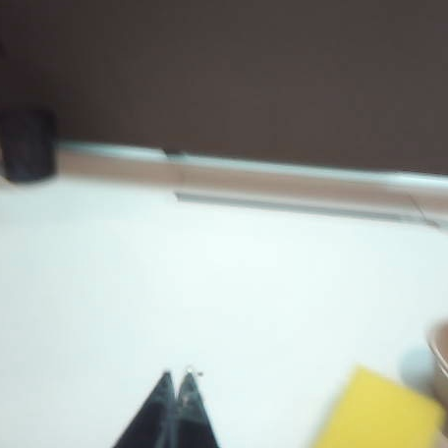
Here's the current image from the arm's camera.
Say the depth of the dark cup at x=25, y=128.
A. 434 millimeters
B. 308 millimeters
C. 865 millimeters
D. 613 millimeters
D
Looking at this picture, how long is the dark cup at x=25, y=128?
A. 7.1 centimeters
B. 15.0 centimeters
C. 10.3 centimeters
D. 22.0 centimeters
C
